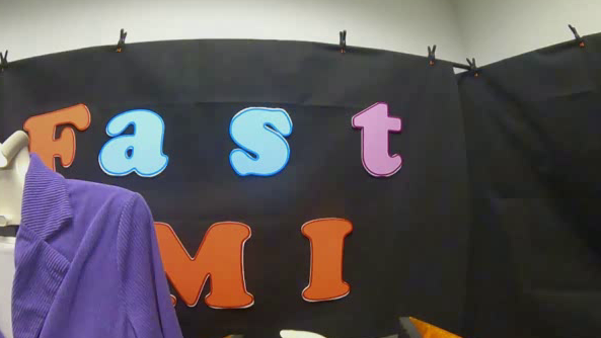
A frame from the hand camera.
Q1. Give me the depth of point (533, 266). Answer in a sentence.
A1. The distance between the camera and point (533, 266) comes out to 94.7 centimeters.

Q2. How far does the camera sit from point (286, 314)? Answer in a sentence.
A2. In camera coordinates, point (286, 314) has a depth of 101.4 centimeters.

Q3. Give me the direct distance from point (290, 131) to point (471, 308). Answer in a sentence.
A3. The straight-line distance between point (290, 131) and point (471, 308) is 109.5 centimeters.

Q4. I'd like the distance from the camera to point (290, 131). Answer in a sentence.
A4. From where the picture was taken, point (290, 131) is about 112.2 centimeters away.

